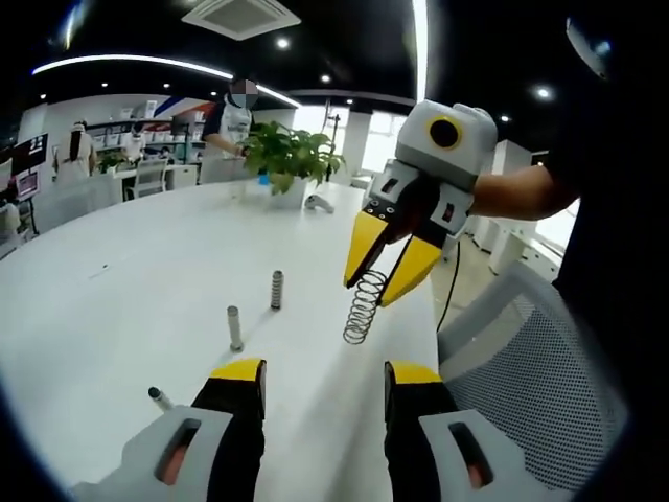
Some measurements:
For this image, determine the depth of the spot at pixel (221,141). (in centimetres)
about 107.3 centimetres
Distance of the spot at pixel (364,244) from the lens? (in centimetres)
about 12.6 centimetres
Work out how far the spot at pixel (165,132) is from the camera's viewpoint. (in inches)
about 114.4 inches
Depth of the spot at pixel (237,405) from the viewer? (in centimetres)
about 6.6 centimetres
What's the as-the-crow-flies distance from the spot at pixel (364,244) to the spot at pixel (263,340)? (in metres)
about 0.184 metres
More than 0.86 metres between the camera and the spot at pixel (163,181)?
yes
